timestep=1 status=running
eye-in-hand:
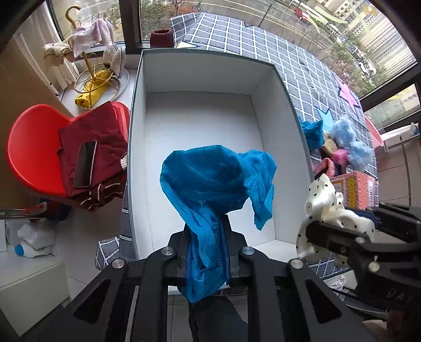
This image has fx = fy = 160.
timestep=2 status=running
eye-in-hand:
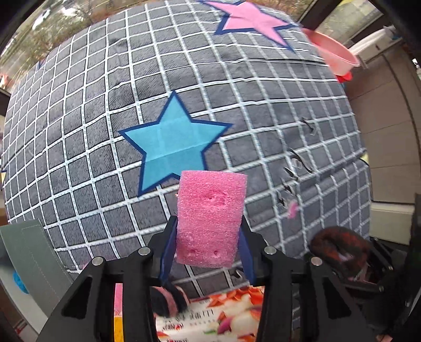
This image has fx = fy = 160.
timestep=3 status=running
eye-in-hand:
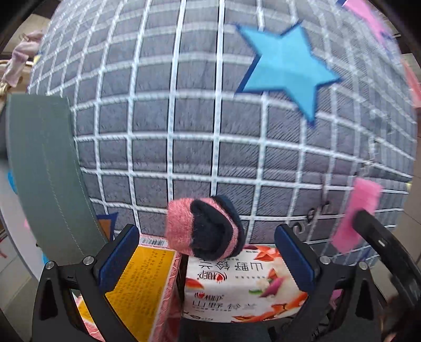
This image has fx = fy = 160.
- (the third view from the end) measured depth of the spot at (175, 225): 22 centimeters
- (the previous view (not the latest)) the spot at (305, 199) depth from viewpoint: 20 centimeters
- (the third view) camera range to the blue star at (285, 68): 12 centimeters
